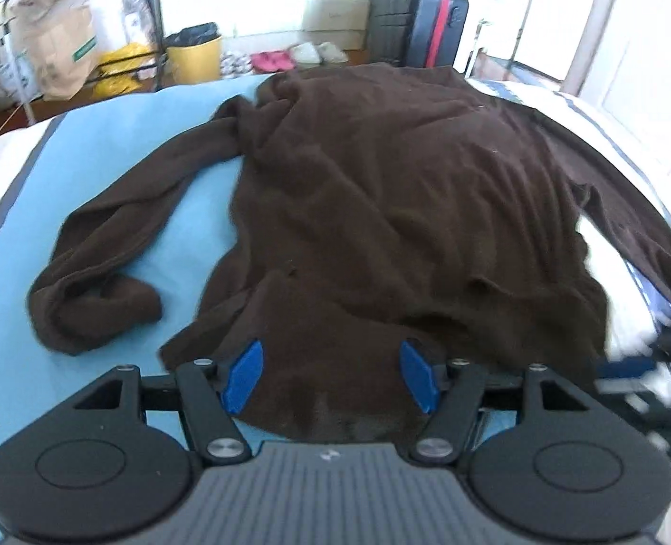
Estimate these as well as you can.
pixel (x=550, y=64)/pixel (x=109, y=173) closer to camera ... Pixel (x=109, y=173).
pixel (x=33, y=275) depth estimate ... 9 inches.
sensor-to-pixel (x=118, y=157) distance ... 13 inches.
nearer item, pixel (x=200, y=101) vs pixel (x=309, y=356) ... Pixel (x=309, y=356).
